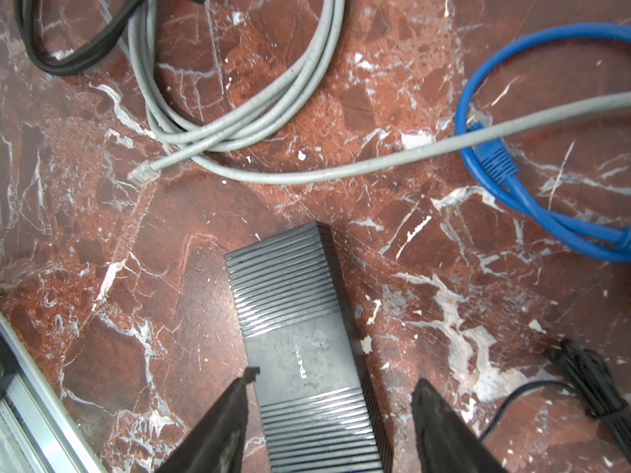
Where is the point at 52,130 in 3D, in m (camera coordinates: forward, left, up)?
(0.277, 0.260, 0.099)

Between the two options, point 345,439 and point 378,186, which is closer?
point 345,439

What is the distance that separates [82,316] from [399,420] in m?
0.275

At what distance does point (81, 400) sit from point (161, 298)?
120mm

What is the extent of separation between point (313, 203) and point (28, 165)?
1.014 ft

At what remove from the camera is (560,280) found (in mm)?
138

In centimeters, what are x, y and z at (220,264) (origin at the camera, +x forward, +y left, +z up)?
(20.6, 7.2, -2.0)

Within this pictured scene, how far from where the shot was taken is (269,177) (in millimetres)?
175

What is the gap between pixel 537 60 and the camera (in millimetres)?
149

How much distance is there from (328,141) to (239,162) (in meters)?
0.071

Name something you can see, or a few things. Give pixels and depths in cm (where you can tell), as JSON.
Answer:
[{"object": "loose clear connector", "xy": [144, 174]}, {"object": "blue network cable", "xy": [572, 32]}, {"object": "black ribbed switch", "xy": [297, 328], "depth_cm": 15.5}]

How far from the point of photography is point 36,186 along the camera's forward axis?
0.915ft

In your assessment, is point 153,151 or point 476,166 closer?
point 476,166

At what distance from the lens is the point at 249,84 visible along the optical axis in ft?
0.685

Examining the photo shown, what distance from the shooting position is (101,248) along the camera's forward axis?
24.6 centimetres

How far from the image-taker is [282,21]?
0.203 metres

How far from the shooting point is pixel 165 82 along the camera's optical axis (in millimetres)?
235
